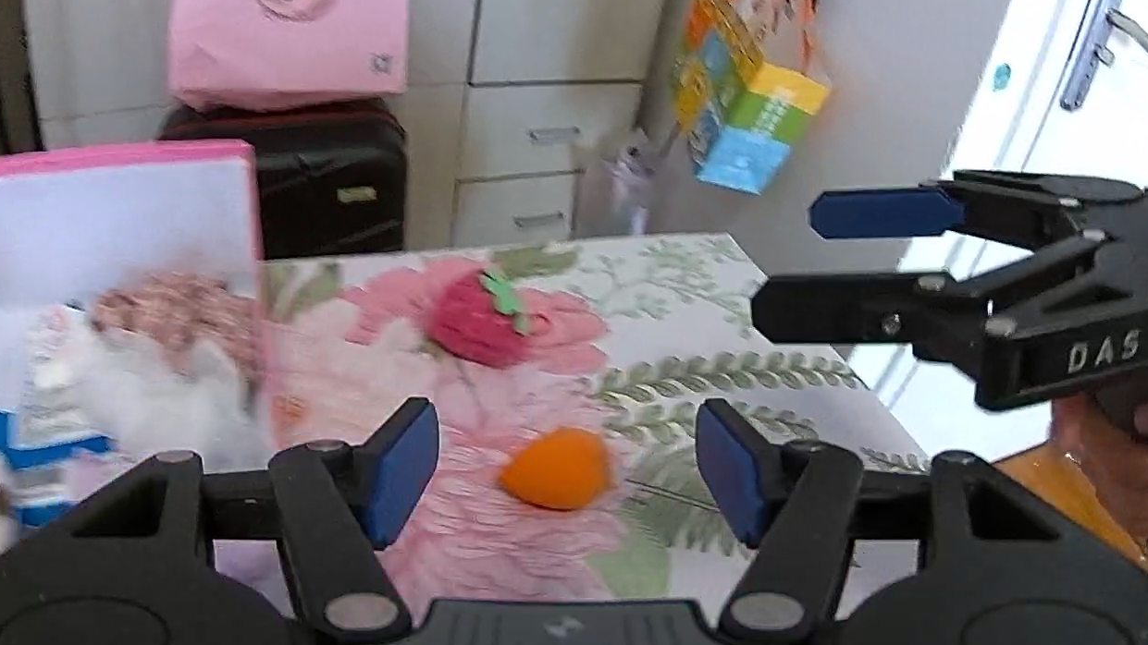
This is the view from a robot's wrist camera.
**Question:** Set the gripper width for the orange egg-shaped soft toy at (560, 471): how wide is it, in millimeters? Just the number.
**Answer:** 49

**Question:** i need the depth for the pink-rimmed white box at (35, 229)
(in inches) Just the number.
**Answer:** 12.0

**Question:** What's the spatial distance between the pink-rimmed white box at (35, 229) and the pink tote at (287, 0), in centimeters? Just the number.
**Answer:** 56.1

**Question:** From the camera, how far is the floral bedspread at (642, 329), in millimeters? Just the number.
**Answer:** 449

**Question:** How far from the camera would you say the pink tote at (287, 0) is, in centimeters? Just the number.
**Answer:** 77.5

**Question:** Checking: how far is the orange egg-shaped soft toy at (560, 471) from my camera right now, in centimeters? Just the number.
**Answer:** 31.5

